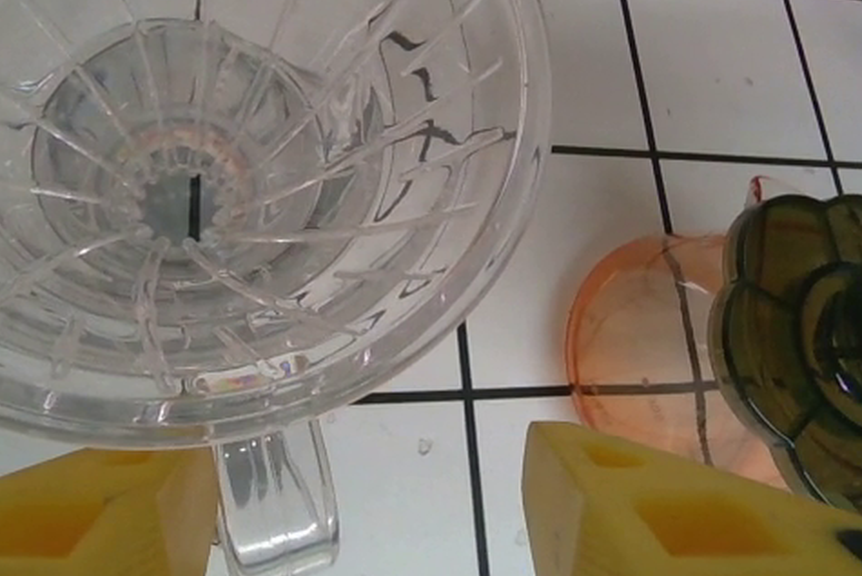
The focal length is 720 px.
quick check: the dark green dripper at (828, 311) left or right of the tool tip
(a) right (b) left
(a)
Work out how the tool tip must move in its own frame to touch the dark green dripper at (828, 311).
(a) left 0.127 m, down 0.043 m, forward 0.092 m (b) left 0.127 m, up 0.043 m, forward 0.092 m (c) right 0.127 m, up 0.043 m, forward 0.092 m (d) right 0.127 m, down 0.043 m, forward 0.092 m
(d)
